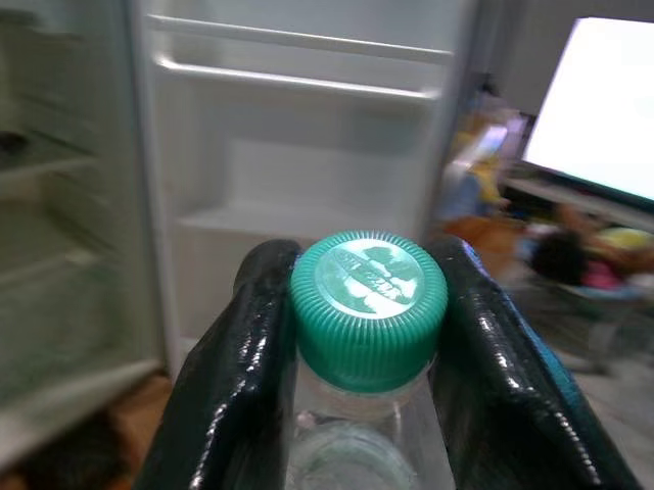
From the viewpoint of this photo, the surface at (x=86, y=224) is 0.828 metres away.
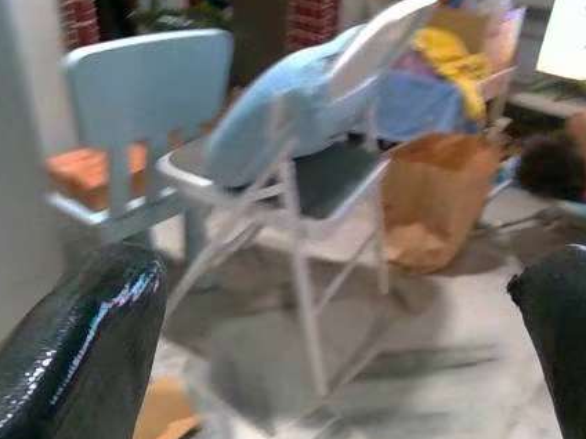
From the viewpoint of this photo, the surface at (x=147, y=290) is 0.085 metres away.
